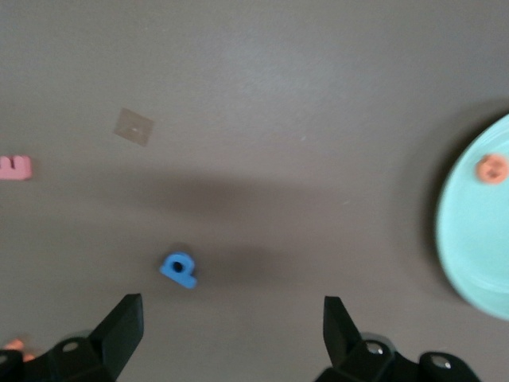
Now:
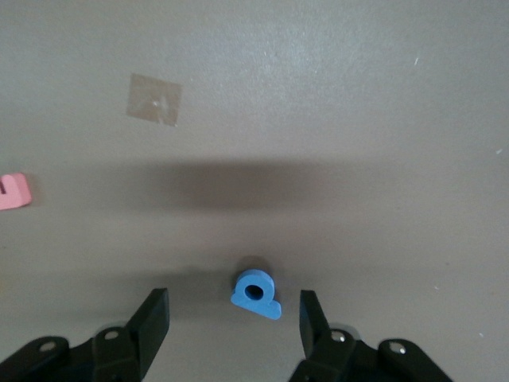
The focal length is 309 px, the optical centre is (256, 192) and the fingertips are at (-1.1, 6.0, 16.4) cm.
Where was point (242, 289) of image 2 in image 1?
[169, 263]
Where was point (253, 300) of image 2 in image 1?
[176, 272]
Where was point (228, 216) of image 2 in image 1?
[170, 212]
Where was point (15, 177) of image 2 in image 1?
[24, 158]
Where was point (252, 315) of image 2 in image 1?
[173, 283]
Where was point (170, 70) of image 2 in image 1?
[149, 110]
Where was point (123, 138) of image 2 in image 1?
[108, 147]
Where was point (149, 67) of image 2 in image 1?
[135, 105]
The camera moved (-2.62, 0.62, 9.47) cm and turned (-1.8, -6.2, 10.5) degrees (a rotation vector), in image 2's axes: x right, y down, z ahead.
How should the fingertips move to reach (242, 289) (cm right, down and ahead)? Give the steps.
Match in image 1: (169, 263)
Lens distortion: small
Corrected for the turn = (169, 263) rotated by (1.8, 6.2, -10.5) degrees = (217, 263)
Disparity in y = 263 - 289 = -26 px
Pixels from centre = 263 - 192 = 71 px
Depth = (focal length * move down - pixels from centre * move ahead) / disparity = (309 * 0.62 - 71 * 9.47) / (-26) = (191.58 - 672.37) / (-26) = -480.79 / (-26) = 18.5 cm
Right of the camera = (x - centre x) * depth / focal length = (242 - 256) * 18.5 / 309 = -0.8 cm
Down from the camera = (y - centre y) * depth / focal length = (289 - 192) * 18.5 / 309 = 5.8 cm
Offset = (right, down, depth) - fingertips = (-0.8, 5.8, 18.5) - (-1.1, 6.0, 16.4) = (0.3, -0.2, 2.1) cm
Between the fingers? no
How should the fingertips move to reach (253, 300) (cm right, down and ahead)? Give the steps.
Match in image 1: (176, 272)
Lens distortion: small
Corrected for the turn = (176, 272) rotated by (1.8, 6.2, -10.5) degrees = (226, 270)
Disparity in y = 270 - 300 = -30 px
Pixels from centre = 270 - 192 = 78 px
Depth = (focal length * move down - pixels from centre * move ahead) / disparity = (309 * 0.62 - 78 * 9.47) / (-30) = (191.58 - 738.66) / (-30) = -547.08 / (-30) = 18.2 cm
Right of the camera = (x - centre x) * depth / focal length = (253 - 256) * 18.2 / 309 = -0.2 cm
Down from the camera = (y - centre y) * depth / focal length = (300 - 192) * 18.2 / 309 = 6.4 cm
Offset = (right, down, depth) - fingertips = (-0.2, 6.4, 18.2) - (-1.1, 6.0, 16.4) = (0.9, 0.4, 1.8) cm
Between the fingers? no
